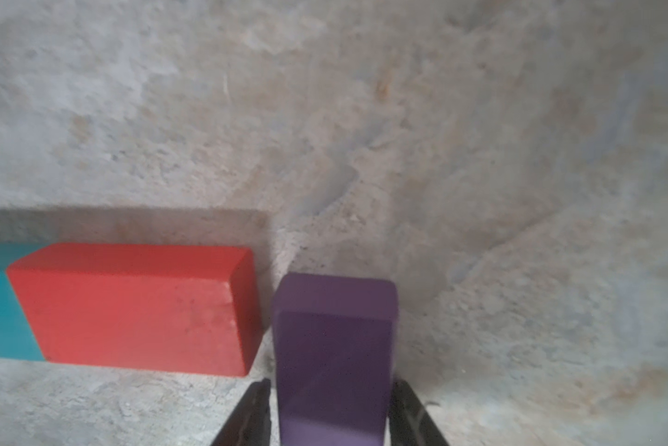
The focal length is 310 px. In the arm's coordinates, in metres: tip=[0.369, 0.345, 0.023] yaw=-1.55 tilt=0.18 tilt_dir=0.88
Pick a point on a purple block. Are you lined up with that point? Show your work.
Purple block: at (331, 356)
Spot straight below the gripper: (330, 391)
Gap right in the image ≈ 0.002 m
Gap up in the image ≈ 0.025 m
Image right, in the arm's axes = (cos(yaw), sin(yaw)) = (cos(-1.55), sin(-1.55)) = (0.021, -1.000)
Image up, in the arm's axes = (-sin(yaw), cos(yaw)) = (1.000, 0.021)
Move = gap right × image right + gap up × image up = 0.002 × (0.021, -1.000) + 0.025 × (1.000, 0.021) = (0.025, -0.001) m
Target = tip + move = (0.369, 0.345) + (0.025, -0.001) = (0.394, 0.344) m
Distance to move = √(0.025² + (-0.001)²) = 0.025 m
Lined up (within 0.02 m)? 0.025 ≥ 0.02, so no
